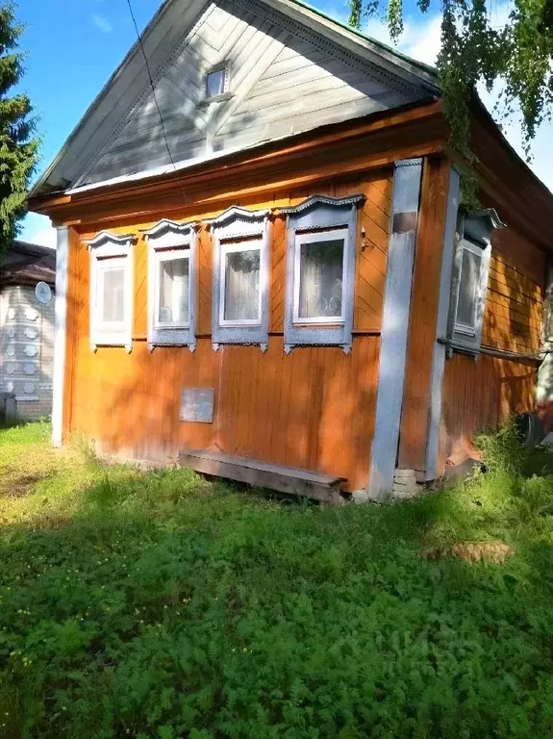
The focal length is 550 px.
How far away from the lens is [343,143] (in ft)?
19.3

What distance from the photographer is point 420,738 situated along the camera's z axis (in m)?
2.32

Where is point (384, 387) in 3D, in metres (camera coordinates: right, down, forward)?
(1.10, 0.18, 5.66)

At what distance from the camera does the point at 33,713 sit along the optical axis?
2.51 m

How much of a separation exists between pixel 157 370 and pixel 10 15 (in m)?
10.1

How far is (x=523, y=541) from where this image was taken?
4246 millimetres

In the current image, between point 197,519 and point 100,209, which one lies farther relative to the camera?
point 100,209

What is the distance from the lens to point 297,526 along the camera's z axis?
4.88 metres

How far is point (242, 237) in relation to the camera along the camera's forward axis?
7.00m

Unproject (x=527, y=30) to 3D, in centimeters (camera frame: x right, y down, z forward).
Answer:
(188, -254, 415)

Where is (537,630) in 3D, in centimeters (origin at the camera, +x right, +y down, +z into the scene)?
(146, 146, 311)

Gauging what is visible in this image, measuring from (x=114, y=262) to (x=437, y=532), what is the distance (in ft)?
20.7

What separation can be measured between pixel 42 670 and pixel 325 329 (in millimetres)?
4290

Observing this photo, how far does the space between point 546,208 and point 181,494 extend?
20.4ft

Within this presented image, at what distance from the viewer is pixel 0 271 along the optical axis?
13.2 m

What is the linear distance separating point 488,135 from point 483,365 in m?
2.84

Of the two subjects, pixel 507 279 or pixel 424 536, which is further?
pixel 507 279

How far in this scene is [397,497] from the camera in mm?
5477

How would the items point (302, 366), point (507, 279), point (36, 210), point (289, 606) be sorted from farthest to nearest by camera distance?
1. point (36, 210)
2. point (507, 279)
3. point (302, 366)
4. point (289, 606)

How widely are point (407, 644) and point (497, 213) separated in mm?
5793

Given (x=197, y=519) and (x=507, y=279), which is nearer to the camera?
(x=197, y=519)

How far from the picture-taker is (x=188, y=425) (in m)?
7.57

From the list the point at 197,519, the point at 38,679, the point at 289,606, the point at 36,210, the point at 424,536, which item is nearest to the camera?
the point at 38,679
